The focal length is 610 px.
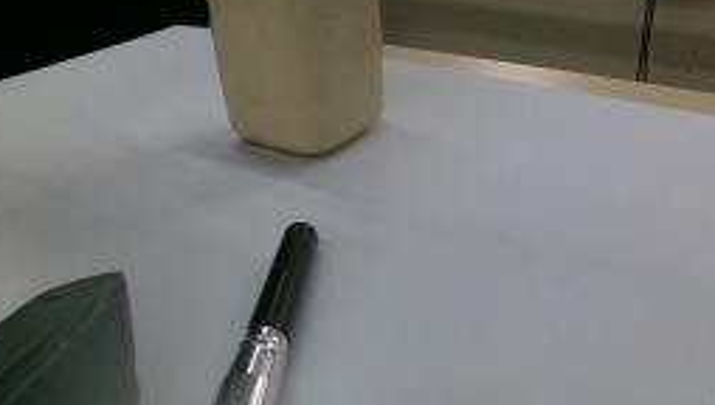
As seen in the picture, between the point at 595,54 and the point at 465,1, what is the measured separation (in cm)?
35.9

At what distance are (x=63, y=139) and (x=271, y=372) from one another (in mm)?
305

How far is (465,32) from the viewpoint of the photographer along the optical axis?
5.391 ft

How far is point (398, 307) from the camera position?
24.4 centimetres

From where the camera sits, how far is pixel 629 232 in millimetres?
278

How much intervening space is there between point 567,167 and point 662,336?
13.8cm

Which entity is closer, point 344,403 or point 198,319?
point 344,403

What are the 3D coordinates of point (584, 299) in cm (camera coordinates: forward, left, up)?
(23.9, -9.0, -3.9)

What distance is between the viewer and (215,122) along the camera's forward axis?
0.43 metres

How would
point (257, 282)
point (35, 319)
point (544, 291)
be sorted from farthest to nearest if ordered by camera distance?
point (257, 282) > point (544, 291) > point (35, 319)

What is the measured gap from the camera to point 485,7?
1582 millimetres

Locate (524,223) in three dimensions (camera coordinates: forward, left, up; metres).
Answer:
(0.291, -0.080, -0.010)

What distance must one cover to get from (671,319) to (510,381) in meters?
0.07

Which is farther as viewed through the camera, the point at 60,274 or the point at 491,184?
the point at 491,184

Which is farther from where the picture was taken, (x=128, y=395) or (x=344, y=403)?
(x=344, y=403)

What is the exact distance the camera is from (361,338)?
0.23m

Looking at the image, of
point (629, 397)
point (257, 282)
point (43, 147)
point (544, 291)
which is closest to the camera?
point (629, 397)

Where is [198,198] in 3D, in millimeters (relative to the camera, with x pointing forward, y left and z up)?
(340, 87, 2)

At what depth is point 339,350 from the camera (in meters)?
0.23

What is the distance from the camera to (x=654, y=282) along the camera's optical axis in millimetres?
244

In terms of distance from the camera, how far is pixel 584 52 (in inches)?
58.20

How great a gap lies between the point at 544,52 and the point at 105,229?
1.41m

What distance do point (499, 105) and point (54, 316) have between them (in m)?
0.38
